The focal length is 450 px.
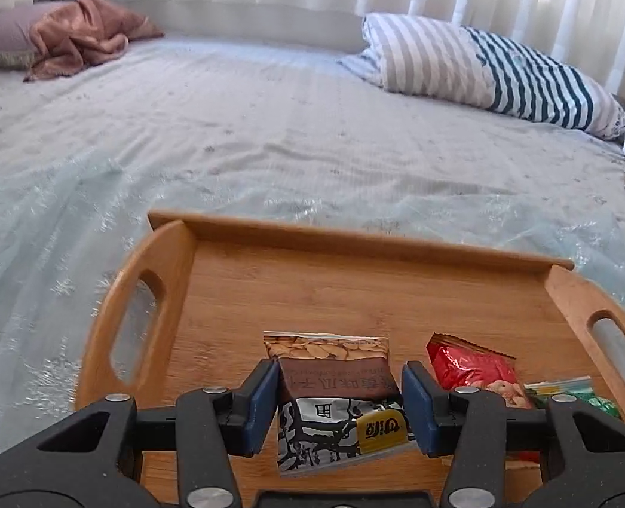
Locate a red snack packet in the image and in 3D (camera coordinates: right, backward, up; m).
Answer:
(472, 370), at (0.083, -0.217, -0.061)

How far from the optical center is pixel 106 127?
0.545m

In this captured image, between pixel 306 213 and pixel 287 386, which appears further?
pixel 306 213

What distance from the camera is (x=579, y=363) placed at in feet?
0.921

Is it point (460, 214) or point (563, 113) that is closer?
point (460, 214)

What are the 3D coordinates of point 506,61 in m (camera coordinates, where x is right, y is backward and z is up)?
(0.563, -1.143, 0.576)

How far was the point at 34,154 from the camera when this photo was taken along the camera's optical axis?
451 mm

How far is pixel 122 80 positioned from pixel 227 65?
296 mm

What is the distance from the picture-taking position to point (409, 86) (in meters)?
1.043

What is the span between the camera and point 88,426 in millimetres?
83

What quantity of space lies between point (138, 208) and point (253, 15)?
1.338m

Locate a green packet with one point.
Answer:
(574,394)

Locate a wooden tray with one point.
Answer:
[377, 279]

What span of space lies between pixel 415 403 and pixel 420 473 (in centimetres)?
11.0

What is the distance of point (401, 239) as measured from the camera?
1.165ft

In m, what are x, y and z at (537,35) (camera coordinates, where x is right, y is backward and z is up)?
(0.847, -1.408, 0.849)

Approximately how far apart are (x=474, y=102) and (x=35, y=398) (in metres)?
1.161

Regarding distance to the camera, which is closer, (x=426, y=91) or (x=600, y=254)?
(x=600, y=254)

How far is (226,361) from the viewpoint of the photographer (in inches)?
9.56

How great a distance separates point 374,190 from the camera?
0.482 metres
